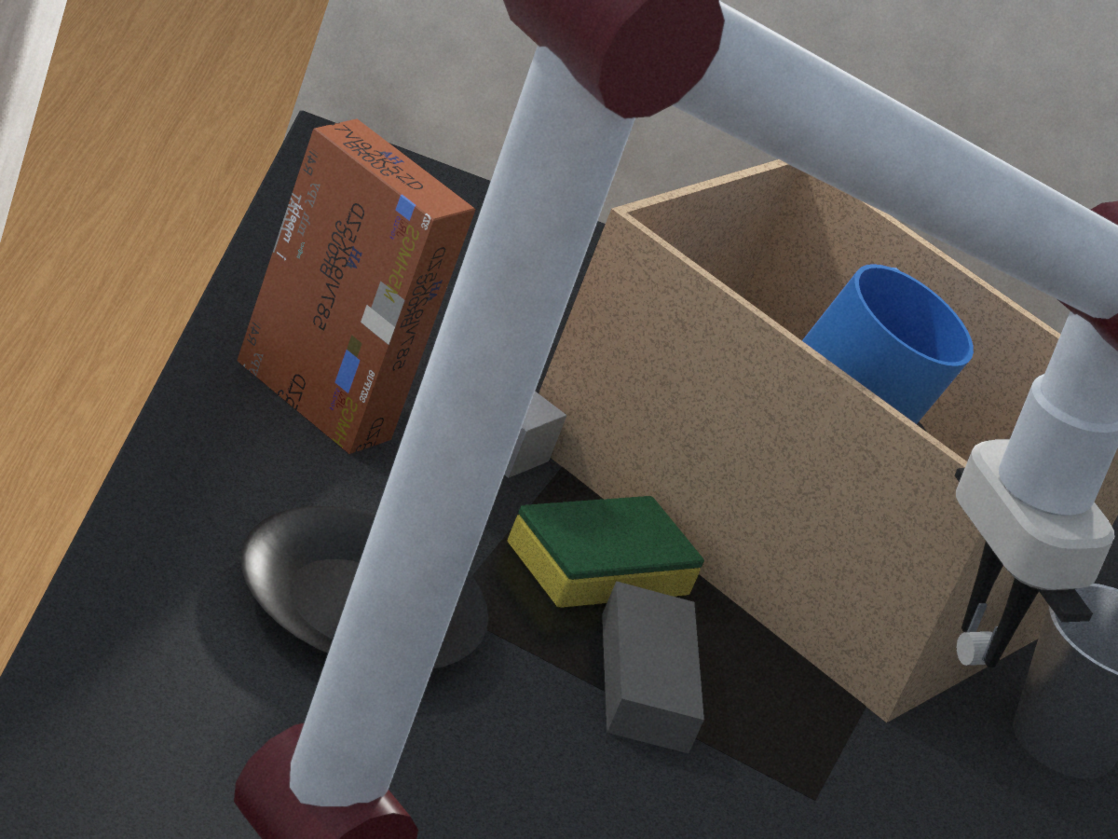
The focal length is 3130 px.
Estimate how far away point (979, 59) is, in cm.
219.4
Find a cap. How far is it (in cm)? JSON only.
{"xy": [973, 647], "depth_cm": 169.1}
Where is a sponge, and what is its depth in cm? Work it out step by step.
Location: (604, 549)
Endpoints: (520, 557), (691, 545)
Apparent size = sqrt((691 - 520)^2 + (557 - 545)^2) = 171 px
True size: about 10.5 cm
Distance = focal length * true size / apparent size = 3130 * 10.5 / 171 = 192.2 cm
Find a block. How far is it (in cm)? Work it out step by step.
Location: (651, 667)
Endpoints: (605, 668), (699, 665)
Apparent size = sqrt((699 - 605)^2 + (668 - 665)^2) = 94 px
True size: about 5.4 cm
Distance = focal length * true size / apparent size = 3130 * 5.4 / 94 = 179.8 cm
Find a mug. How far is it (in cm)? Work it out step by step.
Location: (893, 338)
Endpoints: (839, 293), (951, 381)
Apparent size = sqrt((951 - 839)^2 + (381 - 293)^2) = 142 px
True size: about 8.4 cm
Distance = focal length * true size / apparent size = 3130 * 8.4 / 142 = 185.2 cm
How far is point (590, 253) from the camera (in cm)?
217.7
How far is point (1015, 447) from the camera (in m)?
1.62
